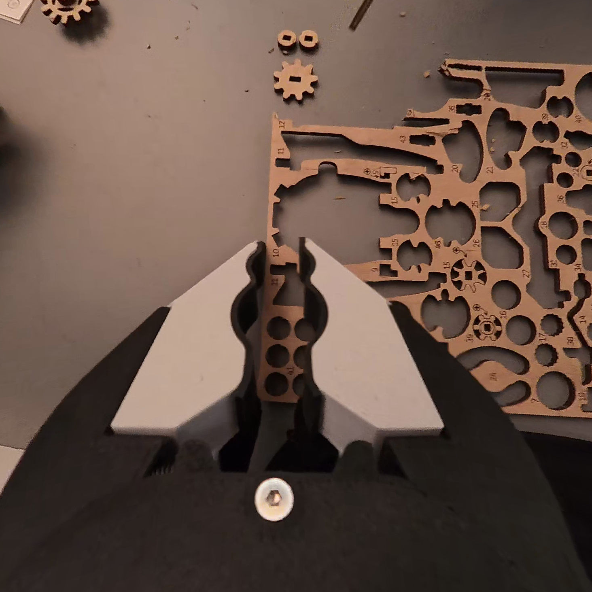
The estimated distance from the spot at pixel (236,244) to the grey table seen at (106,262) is 63 millimeters.
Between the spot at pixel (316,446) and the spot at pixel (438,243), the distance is 104 millimeters.
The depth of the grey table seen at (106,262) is 153 millimeters.
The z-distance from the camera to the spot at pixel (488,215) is 157 millimeters.
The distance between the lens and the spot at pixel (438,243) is 152 millimeters.
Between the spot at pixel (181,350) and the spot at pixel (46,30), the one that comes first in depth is the spot at pixel (181,350).
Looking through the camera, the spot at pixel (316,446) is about 138 millimeters away.
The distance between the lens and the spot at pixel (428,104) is 161 millimeters.
